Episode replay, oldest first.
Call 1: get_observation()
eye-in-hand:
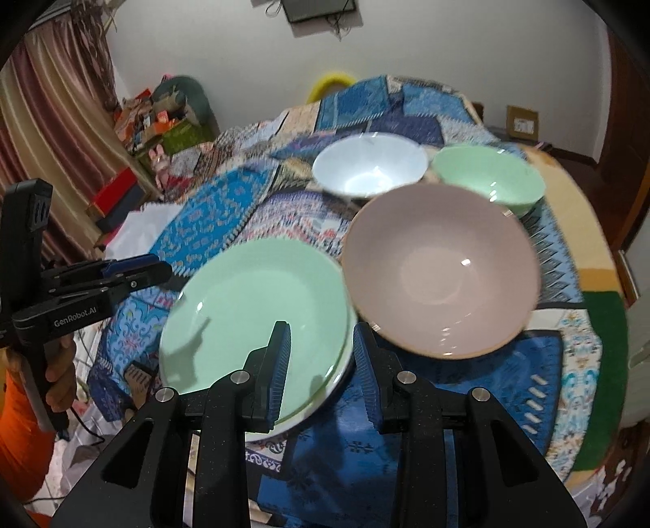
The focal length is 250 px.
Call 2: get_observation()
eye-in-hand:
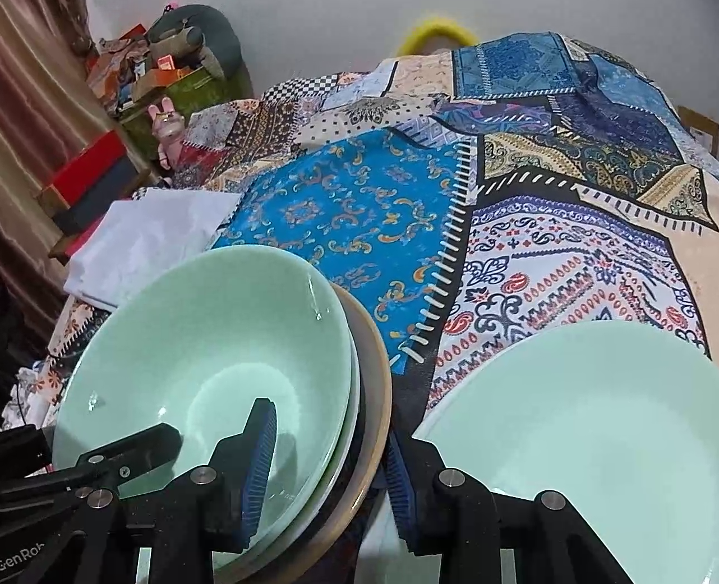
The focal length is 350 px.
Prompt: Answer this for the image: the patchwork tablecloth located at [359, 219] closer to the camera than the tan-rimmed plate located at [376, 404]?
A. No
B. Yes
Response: A.

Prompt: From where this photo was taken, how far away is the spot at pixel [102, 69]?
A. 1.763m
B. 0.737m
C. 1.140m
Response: C.

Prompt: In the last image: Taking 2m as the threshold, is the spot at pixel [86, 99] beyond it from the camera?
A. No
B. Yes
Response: A.

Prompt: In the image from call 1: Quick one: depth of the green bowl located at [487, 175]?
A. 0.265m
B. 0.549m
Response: A.

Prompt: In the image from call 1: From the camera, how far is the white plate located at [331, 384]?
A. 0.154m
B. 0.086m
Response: A.

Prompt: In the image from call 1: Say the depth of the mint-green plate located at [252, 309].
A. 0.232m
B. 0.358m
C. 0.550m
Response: A.

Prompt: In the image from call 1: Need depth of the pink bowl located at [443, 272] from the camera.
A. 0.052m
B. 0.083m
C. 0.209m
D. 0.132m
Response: C.

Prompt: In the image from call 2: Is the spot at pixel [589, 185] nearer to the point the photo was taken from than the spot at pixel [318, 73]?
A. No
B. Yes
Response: B.

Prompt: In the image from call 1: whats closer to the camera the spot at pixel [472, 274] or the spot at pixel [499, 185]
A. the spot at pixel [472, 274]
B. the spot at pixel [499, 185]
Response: A.

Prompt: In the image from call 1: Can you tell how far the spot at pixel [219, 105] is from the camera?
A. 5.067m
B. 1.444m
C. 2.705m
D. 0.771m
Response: B.

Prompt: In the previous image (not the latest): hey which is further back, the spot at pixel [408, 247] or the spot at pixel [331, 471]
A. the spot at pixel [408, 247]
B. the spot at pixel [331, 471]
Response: A.

